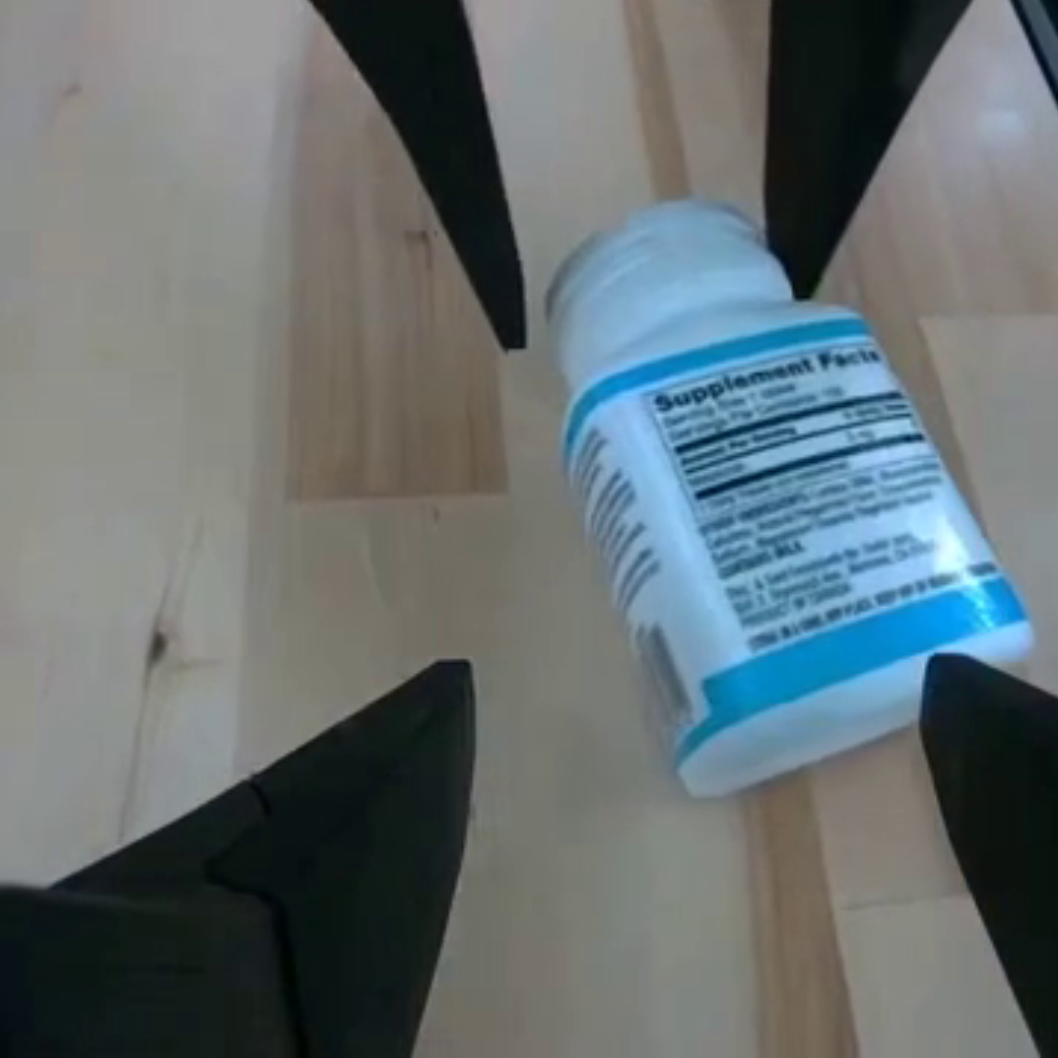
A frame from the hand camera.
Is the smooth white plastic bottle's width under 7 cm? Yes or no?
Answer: yes
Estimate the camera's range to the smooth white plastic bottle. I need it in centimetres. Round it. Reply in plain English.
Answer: Maybe 13 cm.
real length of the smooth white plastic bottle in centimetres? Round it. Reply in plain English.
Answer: Roughly 8 cm at its longest.
